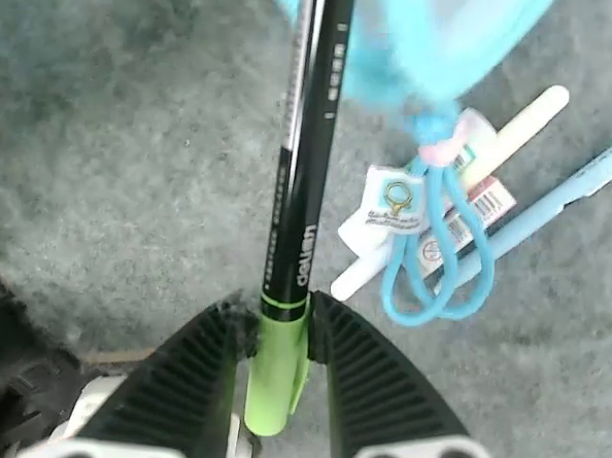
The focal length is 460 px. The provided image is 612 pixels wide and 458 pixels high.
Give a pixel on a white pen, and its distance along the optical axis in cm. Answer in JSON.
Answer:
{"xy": [521, 121], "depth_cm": 20.9}

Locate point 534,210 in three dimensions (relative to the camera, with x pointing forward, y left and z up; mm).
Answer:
(228, -113, 9)

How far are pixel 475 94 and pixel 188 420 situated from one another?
0.614 ft

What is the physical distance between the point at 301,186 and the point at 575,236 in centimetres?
19.1

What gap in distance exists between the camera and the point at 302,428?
0.882ft

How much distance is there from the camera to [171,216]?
22.7 centimetres

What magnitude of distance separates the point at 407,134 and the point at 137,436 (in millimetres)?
176

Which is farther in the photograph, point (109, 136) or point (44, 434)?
point (44, 434)

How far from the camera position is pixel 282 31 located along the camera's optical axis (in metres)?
0.201

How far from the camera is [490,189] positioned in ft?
0.698

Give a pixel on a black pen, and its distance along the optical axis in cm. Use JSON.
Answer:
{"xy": [301, 189], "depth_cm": 10.8}

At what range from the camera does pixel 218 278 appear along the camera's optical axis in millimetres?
239

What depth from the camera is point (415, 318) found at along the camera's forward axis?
9.46 inches

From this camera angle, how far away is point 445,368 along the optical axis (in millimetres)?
261

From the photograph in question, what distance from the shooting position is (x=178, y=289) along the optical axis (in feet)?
0.787

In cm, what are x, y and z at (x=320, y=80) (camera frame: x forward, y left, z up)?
(9.8, -0.3, 3.1)

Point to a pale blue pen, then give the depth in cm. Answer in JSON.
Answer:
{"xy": [574, 183], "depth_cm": 22.2}

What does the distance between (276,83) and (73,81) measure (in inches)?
3.47

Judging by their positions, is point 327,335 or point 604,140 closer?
point 327,335

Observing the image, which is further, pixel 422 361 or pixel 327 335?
pixel 422 361
